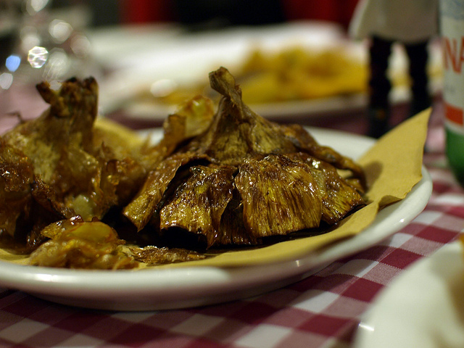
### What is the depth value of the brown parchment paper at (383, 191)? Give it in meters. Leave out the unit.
0.366

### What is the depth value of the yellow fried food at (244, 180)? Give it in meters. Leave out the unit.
0.338

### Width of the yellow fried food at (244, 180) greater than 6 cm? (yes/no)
yes

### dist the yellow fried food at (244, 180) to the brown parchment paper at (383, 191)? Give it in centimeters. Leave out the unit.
7.4

